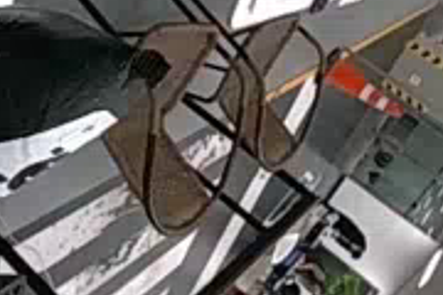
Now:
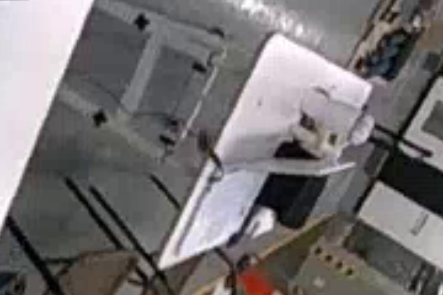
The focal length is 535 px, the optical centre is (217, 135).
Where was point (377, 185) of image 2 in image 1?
out of view
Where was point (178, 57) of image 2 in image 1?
out of view
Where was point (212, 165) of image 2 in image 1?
out of view
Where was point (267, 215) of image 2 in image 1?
out of view
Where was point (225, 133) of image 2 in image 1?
out of view
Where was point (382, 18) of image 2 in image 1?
out of view
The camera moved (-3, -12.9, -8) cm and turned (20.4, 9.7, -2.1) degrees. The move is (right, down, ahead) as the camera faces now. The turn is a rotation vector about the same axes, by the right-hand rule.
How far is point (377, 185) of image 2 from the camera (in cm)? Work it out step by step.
Match in image 1: out of view, so can't triangulate
Depth: about 984.4 cm
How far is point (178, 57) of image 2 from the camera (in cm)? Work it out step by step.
Match in image 1: out of view, so can't triangulate
Depth: about 222.1 cm
